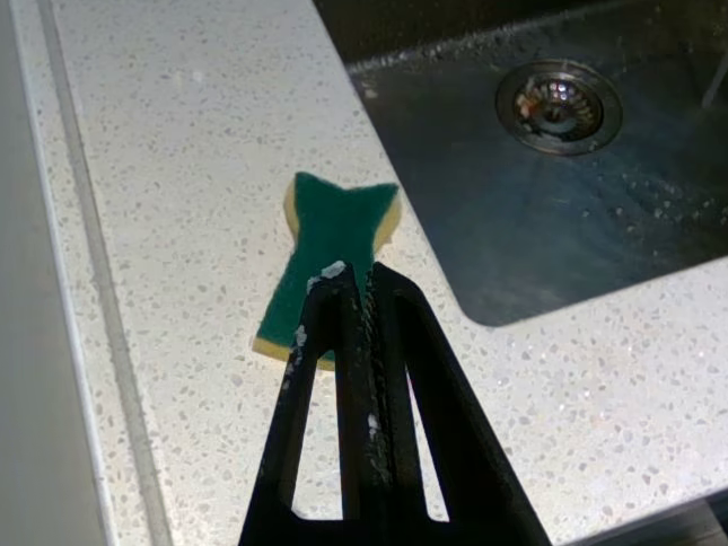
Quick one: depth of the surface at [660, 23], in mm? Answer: 794 millimeters, roughly.
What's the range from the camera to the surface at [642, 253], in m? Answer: 0.651 meters, roughly.
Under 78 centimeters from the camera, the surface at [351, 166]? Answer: Yes.
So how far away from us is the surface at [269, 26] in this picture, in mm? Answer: 451 millimeters.
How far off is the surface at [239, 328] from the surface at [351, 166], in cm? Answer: 11.1 centimeters
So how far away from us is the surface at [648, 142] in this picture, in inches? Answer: The surface at [648, 142] sits about 28.2 inches away.
